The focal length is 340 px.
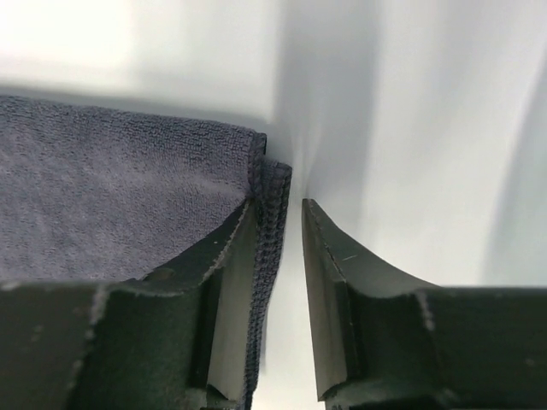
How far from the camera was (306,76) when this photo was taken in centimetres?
13.6

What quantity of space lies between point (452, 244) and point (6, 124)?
0.695 feet

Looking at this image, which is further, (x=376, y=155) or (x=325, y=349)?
(x=376, y=155)

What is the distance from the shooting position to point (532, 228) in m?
0.137

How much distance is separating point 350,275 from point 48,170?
0.526 ft

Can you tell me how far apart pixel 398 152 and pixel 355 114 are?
0.024 m

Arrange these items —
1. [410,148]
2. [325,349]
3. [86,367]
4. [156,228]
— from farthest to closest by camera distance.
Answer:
[156,228], [410,148], [325,349], [86,367]

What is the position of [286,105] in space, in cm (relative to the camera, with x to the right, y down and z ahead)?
(0.4, -4.3, 14.2)

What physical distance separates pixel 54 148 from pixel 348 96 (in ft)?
0.449

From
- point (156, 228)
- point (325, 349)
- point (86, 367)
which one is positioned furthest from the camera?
point (156, 228)

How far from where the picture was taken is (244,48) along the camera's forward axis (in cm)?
13.8

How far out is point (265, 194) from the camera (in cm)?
14.2

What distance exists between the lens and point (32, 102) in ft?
0.501

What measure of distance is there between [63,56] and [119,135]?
2.01 inches

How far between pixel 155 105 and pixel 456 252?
0.151m

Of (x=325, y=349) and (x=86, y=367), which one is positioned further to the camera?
(x=325, y=349)

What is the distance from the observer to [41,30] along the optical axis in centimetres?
15.4

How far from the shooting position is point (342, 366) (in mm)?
64

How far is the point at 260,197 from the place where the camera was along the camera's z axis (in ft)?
0.465

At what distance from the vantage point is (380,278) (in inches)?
2.77

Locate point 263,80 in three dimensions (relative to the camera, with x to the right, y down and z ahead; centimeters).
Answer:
(-0.6, -5.3, 14.1)

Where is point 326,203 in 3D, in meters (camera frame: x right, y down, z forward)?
(0.022, -0.002, 0.152)
